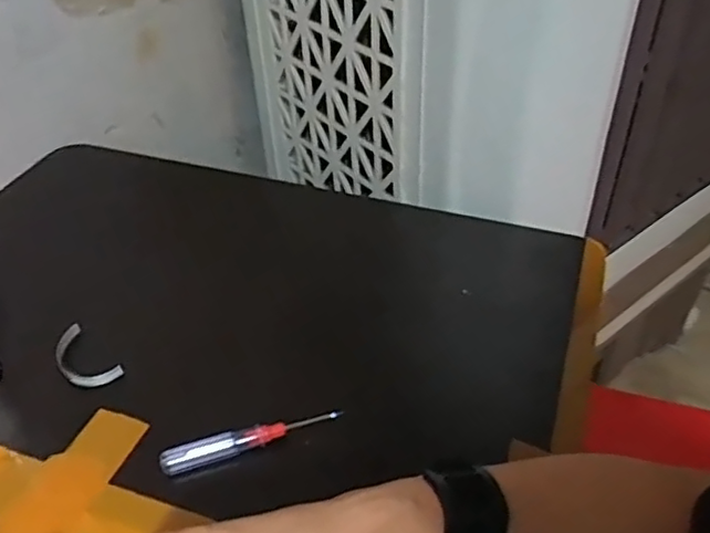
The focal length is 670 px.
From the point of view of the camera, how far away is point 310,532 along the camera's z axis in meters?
0.296

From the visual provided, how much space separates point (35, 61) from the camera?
72.5 cm

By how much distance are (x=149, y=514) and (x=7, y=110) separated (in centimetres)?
49.1

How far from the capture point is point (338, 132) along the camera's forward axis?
88.8 centimetres

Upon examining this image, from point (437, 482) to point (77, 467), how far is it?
25.4 cm

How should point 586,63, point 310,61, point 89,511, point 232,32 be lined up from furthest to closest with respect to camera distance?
point 232,32
point 310,61
point 586,63
point 89,511

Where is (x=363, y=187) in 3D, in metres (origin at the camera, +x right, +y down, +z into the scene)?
(0.011, -0.108, 0.915)

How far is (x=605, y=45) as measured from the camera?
2.065 feet

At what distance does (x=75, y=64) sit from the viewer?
774 millimetres

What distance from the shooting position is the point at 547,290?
65.4 centimetres

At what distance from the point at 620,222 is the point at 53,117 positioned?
32.58 inches

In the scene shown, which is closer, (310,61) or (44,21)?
(44,21)

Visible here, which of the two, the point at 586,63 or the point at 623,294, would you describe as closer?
the point at 586,63

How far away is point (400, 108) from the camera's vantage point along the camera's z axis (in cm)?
76.2

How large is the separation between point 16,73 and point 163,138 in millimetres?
255

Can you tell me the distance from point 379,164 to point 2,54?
1.431ft

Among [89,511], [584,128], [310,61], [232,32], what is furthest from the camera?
[232,32]

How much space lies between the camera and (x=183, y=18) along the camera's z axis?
36.26 inches

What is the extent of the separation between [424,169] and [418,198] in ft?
0.159

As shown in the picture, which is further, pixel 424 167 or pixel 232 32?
pixel 232 32

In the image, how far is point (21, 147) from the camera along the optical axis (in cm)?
72.9

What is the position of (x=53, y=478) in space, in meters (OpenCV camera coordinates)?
(-0.198, 0.139, 0.438)

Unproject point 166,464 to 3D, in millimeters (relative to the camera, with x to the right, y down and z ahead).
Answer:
(-124, 130, 438)
